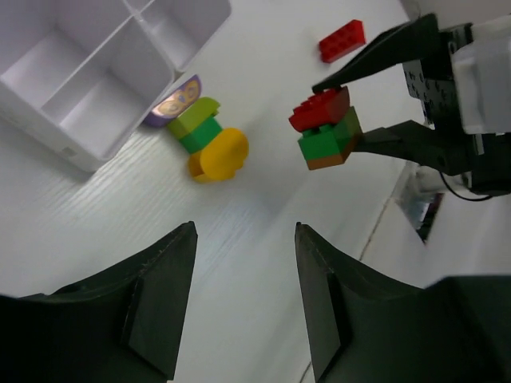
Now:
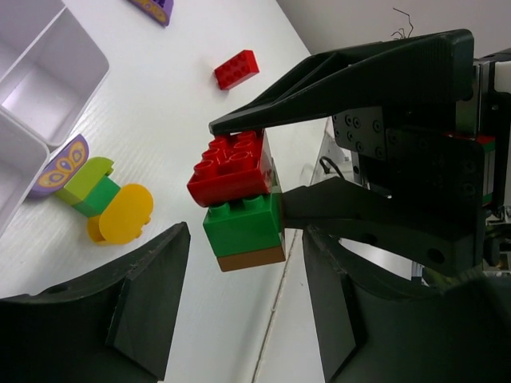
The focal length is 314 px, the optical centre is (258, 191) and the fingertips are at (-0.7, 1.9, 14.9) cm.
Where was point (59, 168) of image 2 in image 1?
[176, 100]
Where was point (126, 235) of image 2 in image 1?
[221, 174]
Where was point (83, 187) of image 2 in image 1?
[192, 122]
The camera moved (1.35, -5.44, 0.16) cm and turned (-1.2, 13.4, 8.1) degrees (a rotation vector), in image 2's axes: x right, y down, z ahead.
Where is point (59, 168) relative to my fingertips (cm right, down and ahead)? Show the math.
In image 1: (176, 100)
Lens distortion: small
Without the rotation = (176, 100) rotated by (1.2, -13.4, -8.1) degrees = (76, 103)
Disparity in y = 103 − 168 = -65 px
Pixels from centre = 103 − 191 = -88 px
Depth = (focal length × move down − pixels from centre × move ahead) ÷ disparity = (314 × (-5.44) − (-88) × 0.16) ÷ (-65) = (-1708.16 − (-14.08)) ÷ (-65) = -1694.08 ÷ (-65) = 26.1 cm
Right of the camera ≈ -16.7 cm
Down from the camera ≈ -2.0 cm
Offset = (right, down, depth) − fingertips = (-16.7, -2.0, 26.1) − (-0.7, 1.9, 14.9) = (-16.0, -3.9, 11.2) cm
Between the fingers? no
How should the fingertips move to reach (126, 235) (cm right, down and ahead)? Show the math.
In image 1: (221, 174)
Lens distortion: small
Without the rotation = (221, 174) rotated by (1.2, -13.4, -8.1) degrees = (140, 177)
Disparity in y = 177 − 235 = -58 px
Pixels from centre = 177 − 191 = -14 px
Depth = (focal length × move down − pixels from centre × move ahead) ÷ disparity = (314 × (-5.44) − (-14) × 0.16) ÷ (-58) = (-1708.16 − (-2.24)) ÷ (-58) = -1705.92 ÷ (-58) = 29.4 cm
Right of the camera = (x − centre x) × depth ÷ focal length = (126 − 258) × 29.4 ÷ 314 = -12.4 cm
Down from the camera = (y − centre y) × depth ÷ focal length = (235 − 191) × 29.4 ÷ 314 = 4.1 cm
Offset = (right, down, depth) − fingertips = (-12.4, 4.1, 29.4) − (-0.7, 1.9, 14.9) = (-11.7, 2.2, 14.5) cm
Between the fingers? no
